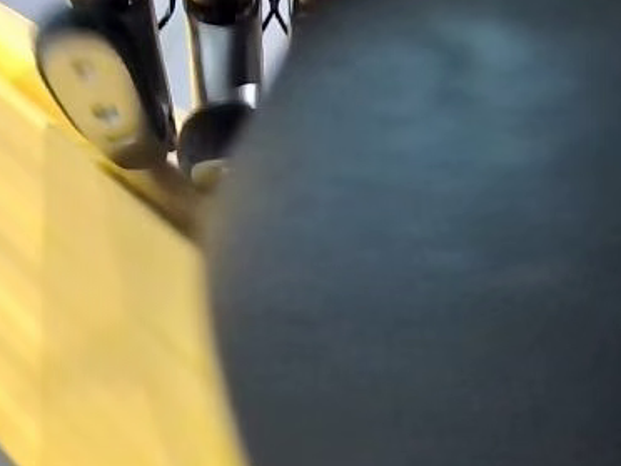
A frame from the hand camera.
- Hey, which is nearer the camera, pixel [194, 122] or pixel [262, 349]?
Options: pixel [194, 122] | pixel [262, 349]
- pixel [262, 349]
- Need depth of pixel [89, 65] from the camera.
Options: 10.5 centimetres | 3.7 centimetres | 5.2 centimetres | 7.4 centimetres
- 10.5 centimetres
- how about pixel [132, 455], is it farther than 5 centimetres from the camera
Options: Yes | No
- Yes
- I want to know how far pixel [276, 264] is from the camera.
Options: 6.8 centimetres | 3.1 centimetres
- 6.8 centimetres
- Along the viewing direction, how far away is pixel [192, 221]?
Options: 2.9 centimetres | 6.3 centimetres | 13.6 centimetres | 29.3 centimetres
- 13.6 centimetres
